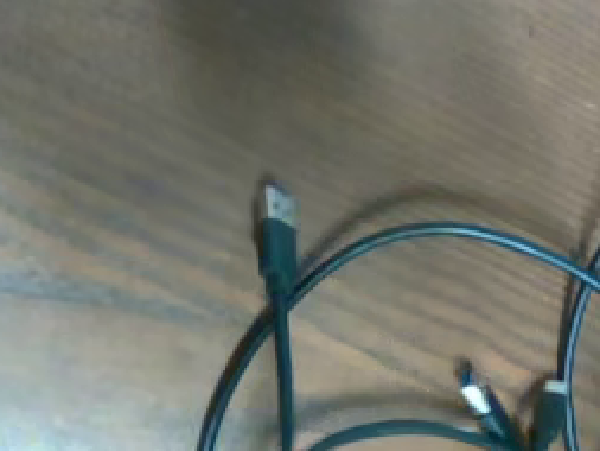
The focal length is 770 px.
**Which of these is closer to the viewer: point [496, 233] or point [119, 278]?**
Point [119, 278]

**Tell me the distance from the viewpoint to point [323, 160]. Answer in inches.**
10.4 inches

**Is it point [494, 397] or point [119, 326] that's closer to the camera?**
Point [119, 326]

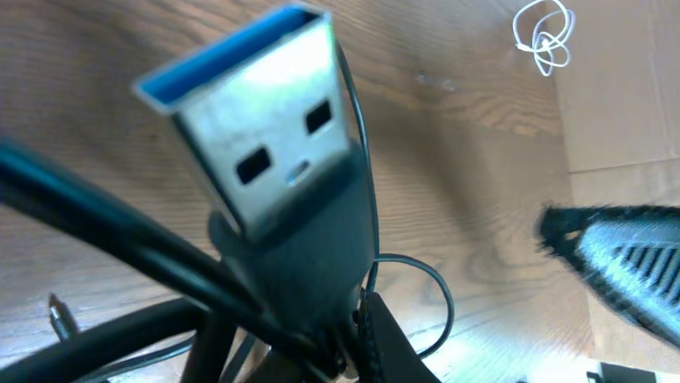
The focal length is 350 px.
**Which of these is closer to the viewer: point [400, 59] or point [451, 53]?**
Point [400, 59]

**Tell me the distance from the viewpoint to point [451, 156]. Answer in inches.**
17.6 inches

**Is it point [440, 200] or point [27, 222] that's closer to the camera?**
Point [27, 222]

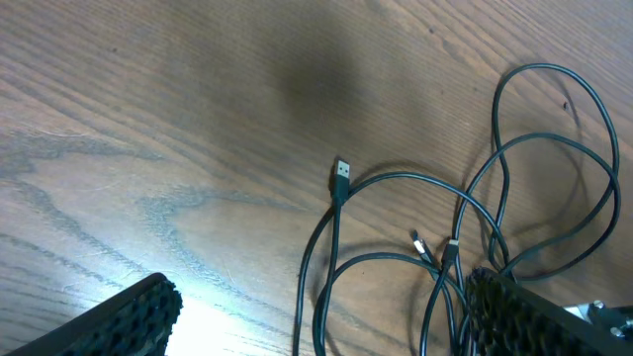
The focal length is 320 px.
**Which of these is closer to the viewer: point [319, 126] or point [147, 329]?**
Point [147, 329]

**Tell me the distance from the viewpoint to point [174, 57]. Answer in inches.**
8.9 inches

**Is it point [260, 151] or point [444, 200] that's closer to the camera?**
Point [260, 151]

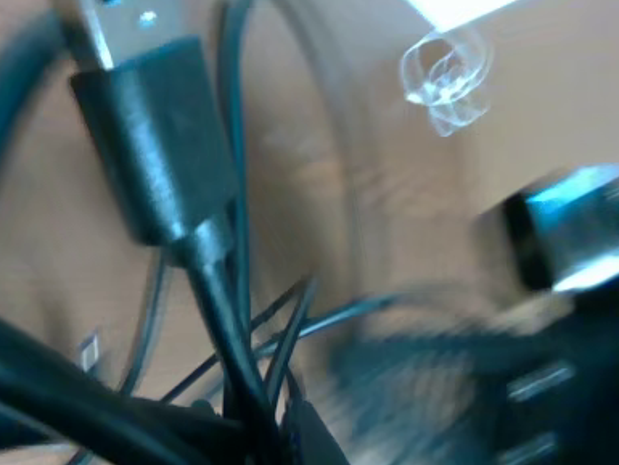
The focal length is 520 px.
**Which of these is closer to the viewer: point [426, 44] or point [240, 459]?**
Point [240, 459]

**Tell me the distance from the viewpoint to point [63, 145]. Answer in inches.**
11.1 inches

**Is it point [357, 306] or point [455, 102] that's closer to the camera?**
Point [357, 306]

